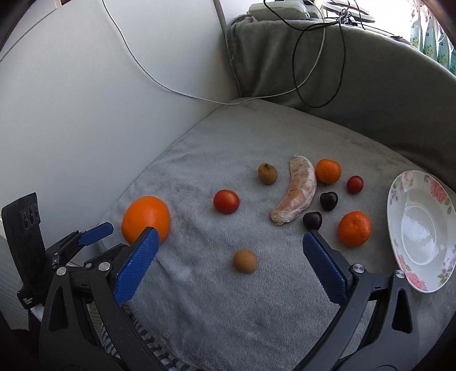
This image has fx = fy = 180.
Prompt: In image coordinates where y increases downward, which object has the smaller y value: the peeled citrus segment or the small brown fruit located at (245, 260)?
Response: the peeled citrus segment

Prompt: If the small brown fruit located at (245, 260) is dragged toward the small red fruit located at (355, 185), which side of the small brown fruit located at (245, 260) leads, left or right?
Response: right

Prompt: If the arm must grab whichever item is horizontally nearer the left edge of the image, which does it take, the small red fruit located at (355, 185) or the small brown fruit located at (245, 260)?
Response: the small brown fruit

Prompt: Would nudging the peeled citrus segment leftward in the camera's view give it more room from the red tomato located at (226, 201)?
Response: no

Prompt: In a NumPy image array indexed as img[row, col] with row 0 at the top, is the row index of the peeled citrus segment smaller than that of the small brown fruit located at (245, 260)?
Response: yes

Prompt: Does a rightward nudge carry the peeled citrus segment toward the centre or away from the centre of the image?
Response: away from the centre

